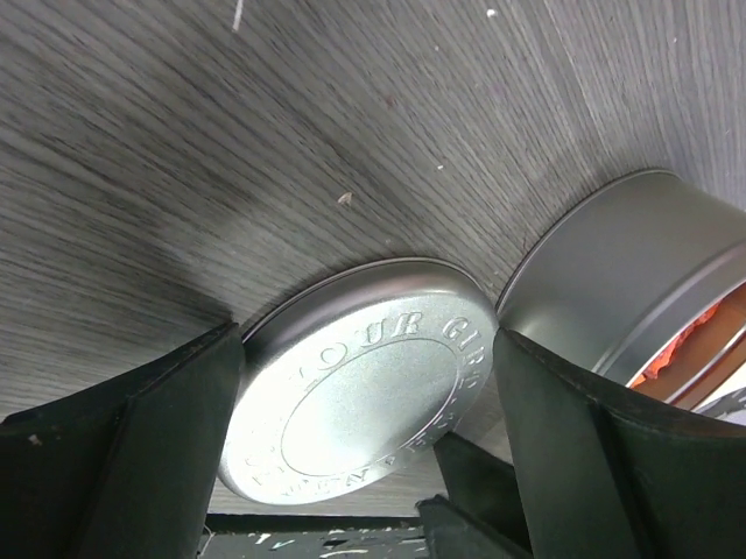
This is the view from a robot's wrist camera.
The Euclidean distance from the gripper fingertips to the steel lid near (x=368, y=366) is 2.5 centimetres.
